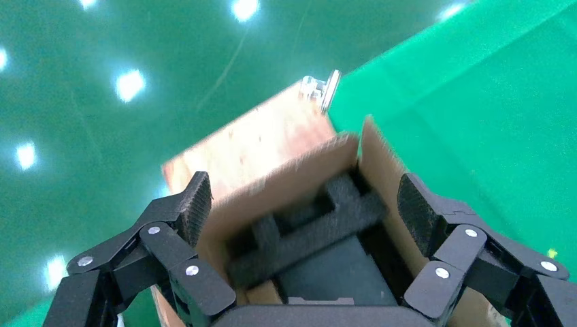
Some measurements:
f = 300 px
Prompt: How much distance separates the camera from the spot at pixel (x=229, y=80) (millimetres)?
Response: Its depth is about 516 millimetres.

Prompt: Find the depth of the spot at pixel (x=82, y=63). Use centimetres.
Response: About 55.2 centimetres.

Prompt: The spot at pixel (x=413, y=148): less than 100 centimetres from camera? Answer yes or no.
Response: Yes

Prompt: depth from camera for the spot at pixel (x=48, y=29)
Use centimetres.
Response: About 57.4 centimetres from the camera.

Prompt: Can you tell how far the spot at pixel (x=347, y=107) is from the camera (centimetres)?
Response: About 48.8 centimetres.

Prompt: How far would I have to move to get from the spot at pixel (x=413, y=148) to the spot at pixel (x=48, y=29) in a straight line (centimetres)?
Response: About 71.7 centimetres, straight-line.

